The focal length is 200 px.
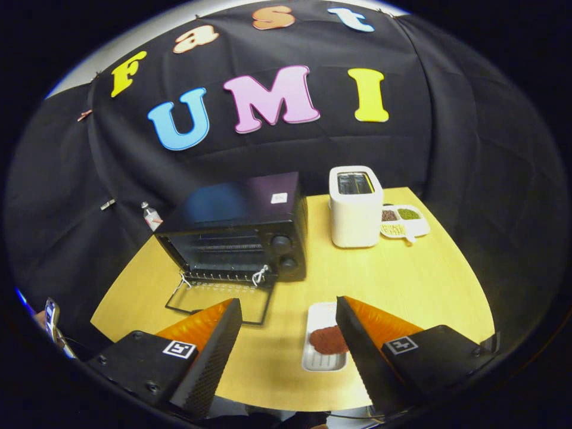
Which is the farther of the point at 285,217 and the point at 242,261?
the point at 242,261

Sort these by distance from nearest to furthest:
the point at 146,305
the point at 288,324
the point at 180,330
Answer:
the point at 180,330
the point at 288,324
the point at 146,305

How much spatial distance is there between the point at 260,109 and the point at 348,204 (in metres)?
0.602

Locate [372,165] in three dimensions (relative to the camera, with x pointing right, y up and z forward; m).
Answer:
(0.388, 0.256, 0.799)

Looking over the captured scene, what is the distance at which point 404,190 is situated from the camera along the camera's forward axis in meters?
0.648

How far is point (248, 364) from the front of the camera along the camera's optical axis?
247 mm

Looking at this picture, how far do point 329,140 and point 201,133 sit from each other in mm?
566

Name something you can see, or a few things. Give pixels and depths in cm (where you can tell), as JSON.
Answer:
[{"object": "white toaster", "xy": [355, 208], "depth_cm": 40.1}, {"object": "round brown patty", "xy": [326, 341]}, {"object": "wooden table", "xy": [423, 280], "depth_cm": 32.1}, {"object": "divided dish", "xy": [406, 221], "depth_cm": 46.4}, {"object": "toaster oven", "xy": [244, 232]}]

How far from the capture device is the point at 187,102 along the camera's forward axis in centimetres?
65.7

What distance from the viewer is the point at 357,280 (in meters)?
0.379

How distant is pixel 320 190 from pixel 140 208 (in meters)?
1.021

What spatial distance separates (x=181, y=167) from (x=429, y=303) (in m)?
1.098

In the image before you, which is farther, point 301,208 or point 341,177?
point 341,177

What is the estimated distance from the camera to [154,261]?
60.0 cm

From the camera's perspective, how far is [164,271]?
0.535m

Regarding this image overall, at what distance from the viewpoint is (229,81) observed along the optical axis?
1.997 feet

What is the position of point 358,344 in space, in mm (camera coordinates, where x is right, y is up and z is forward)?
(42, -84, 81)

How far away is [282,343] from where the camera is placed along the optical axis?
0.285 meters
